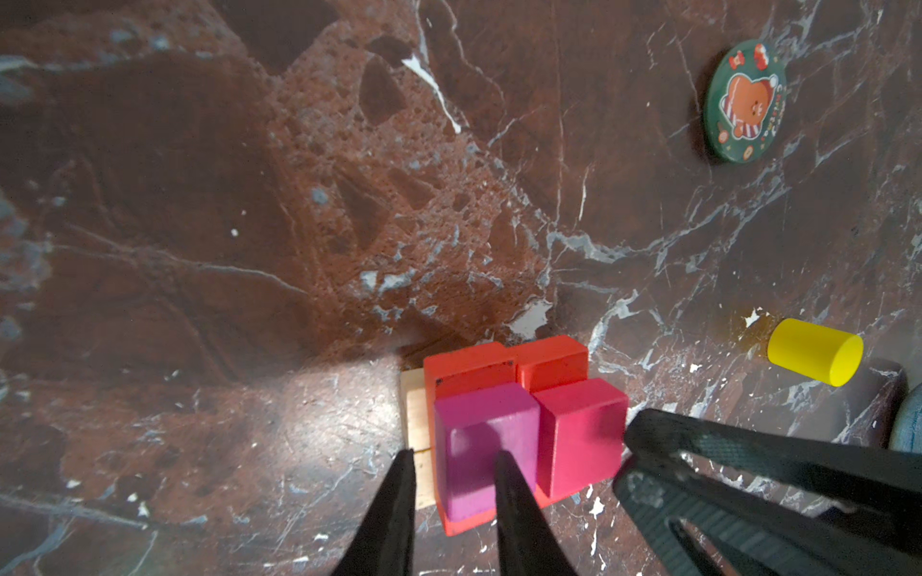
If the two objects were actually the same size, which would look smaller in the image, the pink-magenta cube near (579, 428) or the yellow cylinder near (813, 356)?
Answer: the yellow cylinder
If a gradient fades the image to black at its top edge, which of the green round badge or the pink-magenta cube near (579, 428) would be dimmed more?
Answer: the green round badge
If the arm slides the pink-magenta cube near (579, 428) to the left in the image, does that move it toward or away from the yellow cylinder near (813, 356)?
Answer: away from
To make the pink-magenta cube near (579, 428) bump the green round badge by a sideways shove, should the shove go leftward or rightward, as the camera sees it?
Answer: rightward
Counting objects from the left edge of the photo, would the green round badge be counted before the purple-magenta cube near (484, 424)?
Answer: no
If the green round badge and the purple-magenta cube near (484, 424) were slid sideways until both sat on one line of sight from the camera, which would be hidden behind the other, the purple-magenta cube near (484, 424) or the green round badge?
Answer: the green round badge
